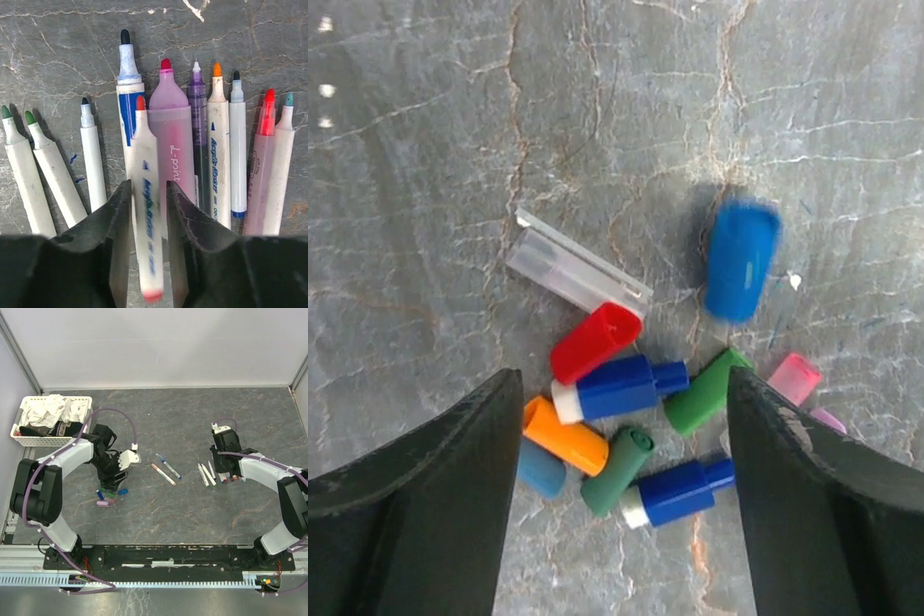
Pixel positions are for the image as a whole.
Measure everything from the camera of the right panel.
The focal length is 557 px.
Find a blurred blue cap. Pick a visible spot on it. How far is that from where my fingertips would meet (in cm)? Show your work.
Where the fingertips would meet: at (624, 379), depth ≈ 14.9 cm
Blurred blue cap: at (743, 260), depth ≈ 14.3 cm
Forward = object depth − fingertip depth = 14.3 − 14.9 = -0.6 cm
Right of the fingertips ≈ 3.1 cm
Down from the fingertips ≈ -3.1 cm
Straight-line distance = √(forward² + right² + down²) = √((-0.6)² + 3.1² + (-3.1)²) = 4.4 cm
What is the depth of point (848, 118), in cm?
14.6
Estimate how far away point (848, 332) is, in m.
0.179
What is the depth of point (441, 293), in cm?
15.2
